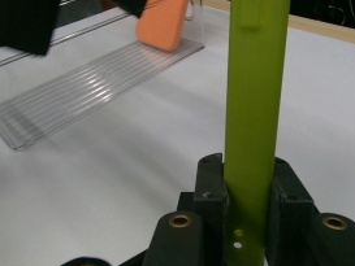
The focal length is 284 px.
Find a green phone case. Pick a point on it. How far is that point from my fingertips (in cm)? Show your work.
Where the fingertips would meet: at (235, 172), depth ≈ 11.2 cm
Green phone case: at (255, 97), depth ≈ 7.5 cm
Ahead = object depth − fingertip depth = 7.5 − 11.2 = -3.7 cm
Right of the fingertips ≈ 0.2 cm
Down from the fingertips ≈ -2.2 cm
Distance = √(ahead² + right² + down²) = √((-3.7)² + 0.2² + (-2.2)²) = 4.3 cm
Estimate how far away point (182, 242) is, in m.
0.062
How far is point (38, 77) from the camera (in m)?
0.345
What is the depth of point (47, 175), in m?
0.227
